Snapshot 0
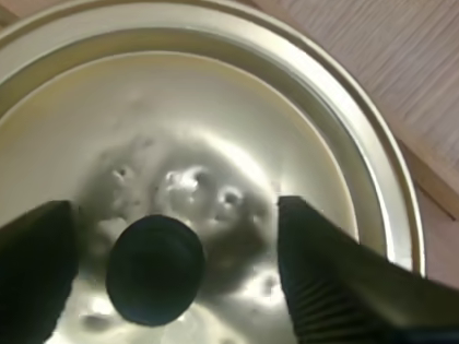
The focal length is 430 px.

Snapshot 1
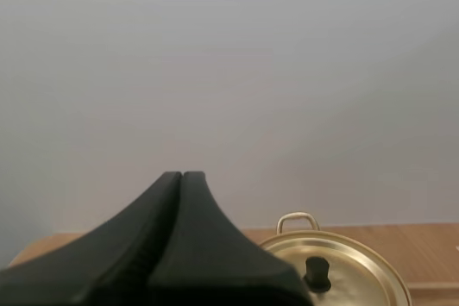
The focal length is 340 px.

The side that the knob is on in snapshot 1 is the right.
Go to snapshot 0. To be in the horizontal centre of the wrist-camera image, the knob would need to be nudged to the right.
